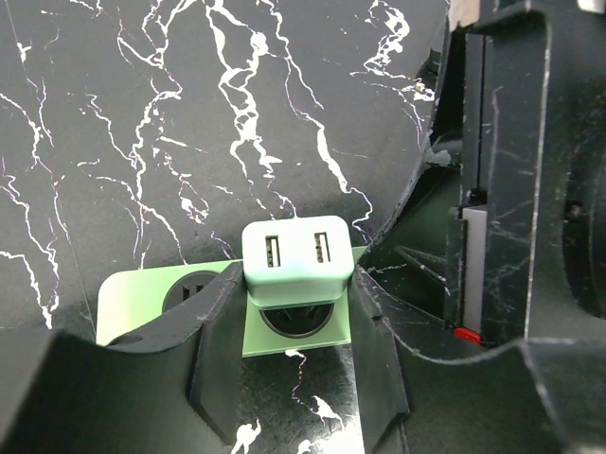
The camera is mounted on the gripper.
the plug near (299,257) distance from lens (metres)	0.13
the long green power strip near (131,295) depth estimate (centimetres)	17
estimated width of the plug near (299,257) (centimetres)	4
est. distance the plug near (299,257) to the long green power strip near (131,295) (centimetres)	9
